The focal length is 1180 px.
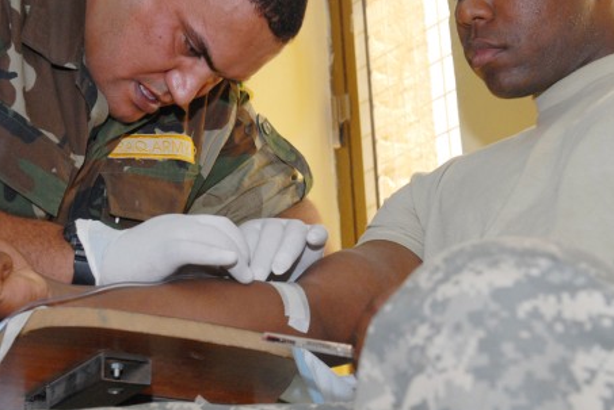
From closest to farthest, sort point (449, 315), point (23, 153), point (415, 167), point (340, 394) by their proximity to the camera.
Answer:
point (449, 315) → point (340, 394) → point (23, 153) → point (415, 167)

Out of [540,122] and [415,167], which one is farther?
[415,167]

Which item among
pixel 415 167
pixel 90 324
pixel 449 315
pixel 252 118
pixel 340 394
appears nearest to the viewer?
pixel 449 315

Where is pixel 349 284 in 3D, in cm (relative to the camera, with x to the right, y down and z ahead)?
(6, 11, 155)

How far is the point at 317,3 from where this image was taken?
139 inches

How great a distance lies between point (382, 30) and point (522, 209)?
1978 millimetres

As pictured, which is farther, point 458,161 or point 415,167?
point 415,167

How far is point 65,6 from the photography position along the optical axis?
74.2 inches

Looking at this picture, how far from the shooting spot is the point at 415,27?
324cm

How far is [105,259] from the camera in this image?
1510 millimetres

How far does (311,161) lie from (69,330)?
235 cm

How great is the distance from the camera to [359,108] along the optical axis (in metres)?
3.40

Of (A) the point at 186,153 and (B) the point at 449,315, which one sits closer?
(B) the point at 449,315

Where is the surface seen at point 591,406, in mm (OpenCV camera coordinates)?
(127, 90, 525)

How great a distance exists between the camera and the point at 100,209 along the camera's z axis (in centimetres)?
194

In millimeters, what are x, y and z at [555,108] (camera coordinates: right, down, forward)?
(345, -134, 1643)

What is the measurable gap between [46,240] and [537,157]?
655mm

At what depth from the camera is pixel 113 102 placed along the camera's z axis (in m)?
1.94

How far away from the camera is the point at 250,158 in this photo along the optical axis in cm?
213

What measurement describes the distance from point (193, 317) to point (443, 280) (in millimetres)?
863

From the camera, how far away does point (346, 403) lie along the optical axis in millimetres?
1021

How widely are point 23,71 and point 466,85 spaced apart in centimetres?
93

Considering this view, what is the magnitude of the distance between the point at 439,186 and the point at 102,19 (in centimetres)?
64
